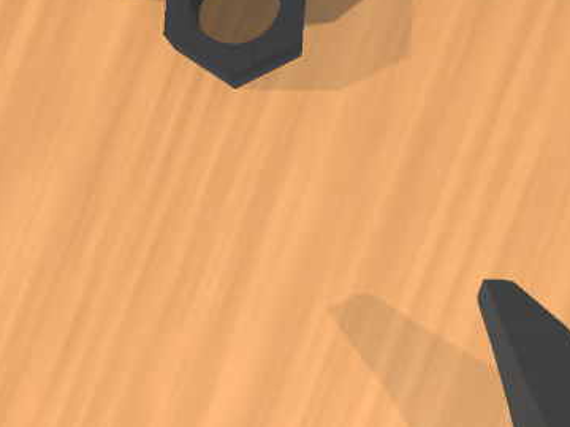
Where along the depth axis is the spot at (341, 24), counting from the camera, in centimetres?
15.2 centimetres.
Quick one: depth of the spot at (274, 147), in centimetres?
15.2 centimetres.
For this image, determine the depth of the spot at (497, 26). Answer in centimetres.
15.1 centimetres.
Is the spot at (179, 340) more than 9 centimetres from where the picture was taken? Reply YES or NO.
YES.
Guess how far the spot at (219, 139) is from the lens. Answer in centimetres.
15.2 centimetres.
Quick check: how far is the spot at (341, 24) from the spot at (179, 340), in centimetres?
7.1 centimetres.
